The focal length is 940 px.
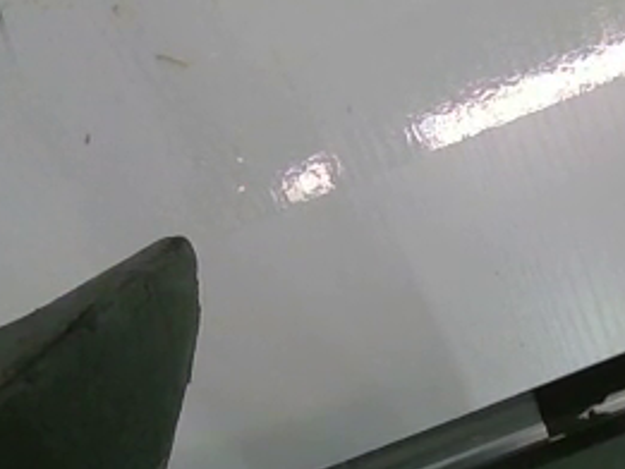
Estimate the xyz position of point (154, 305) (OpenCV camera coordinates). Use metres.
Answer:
(-0.021, 0.009, 0.134)

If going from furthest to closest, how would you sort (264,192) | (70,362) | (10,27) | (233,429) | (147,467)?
1. (233,429)
2. (264,192)
3. (10,27)
4. (147,467)
5. (70,362)

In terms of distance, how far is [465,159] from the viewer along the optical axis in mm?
310

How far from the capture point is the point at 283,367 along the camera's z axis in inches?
13.93

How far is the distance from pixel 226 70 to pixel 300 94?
0.024 meters

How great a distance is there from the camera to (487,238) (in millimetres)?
326

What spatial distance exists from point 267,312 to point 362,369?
0.044 m

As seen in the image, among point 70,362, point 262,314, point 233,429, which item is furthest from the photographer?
point 233,429

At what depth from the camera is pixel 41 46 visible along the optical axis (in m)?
0.289

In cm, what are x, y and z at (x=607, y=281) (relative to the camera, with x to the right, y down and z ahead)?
(10.9, 1.8, 33.6)

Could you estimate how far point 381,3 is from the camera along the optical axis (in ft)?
0.925

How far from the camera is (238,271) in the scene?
0.332 metres

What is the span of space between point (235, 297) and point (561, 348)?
0.123 m

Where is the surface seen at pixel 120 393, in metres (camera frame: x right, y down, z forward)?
(-0.023, 0.019, 0.123)

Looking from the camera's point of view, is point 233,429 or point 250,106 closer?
point 250,106

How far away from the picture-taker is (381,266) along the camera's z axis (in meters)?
0.332

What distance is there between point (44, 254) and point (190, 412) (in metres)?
0.082

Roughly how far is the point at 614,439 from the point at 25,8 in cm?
26.7

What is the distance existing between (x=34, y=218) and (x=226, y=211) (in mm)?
61

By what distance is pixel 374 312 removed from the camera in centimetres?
34.2

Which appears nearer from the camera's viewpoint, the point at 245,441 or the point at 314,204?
the point at 314,204

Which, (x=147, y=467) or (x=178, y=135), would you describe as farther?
(x=178, y=135)

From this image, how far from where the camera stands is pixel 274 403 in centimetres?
36.2
